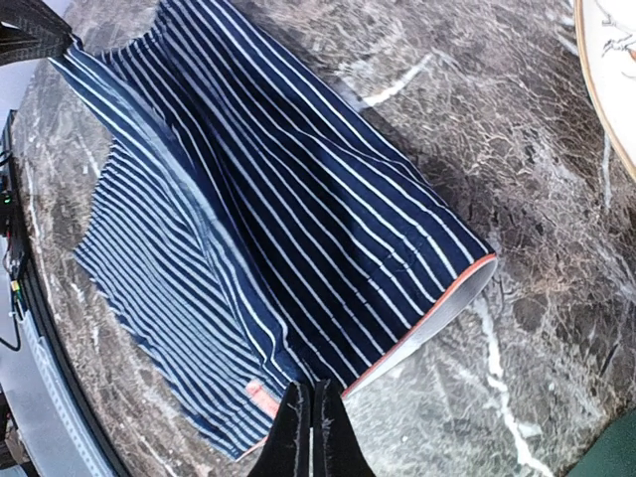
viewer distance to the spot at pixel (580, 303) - 11.2 cm
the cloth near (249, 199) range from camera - 16.4 cm
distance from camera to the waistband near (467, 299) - 12.7 cm
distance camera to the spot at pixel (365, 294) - 12.9 cm
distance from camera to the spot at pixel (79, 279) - 27.2 cm
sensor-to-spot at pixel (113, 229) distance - 23.5 cm
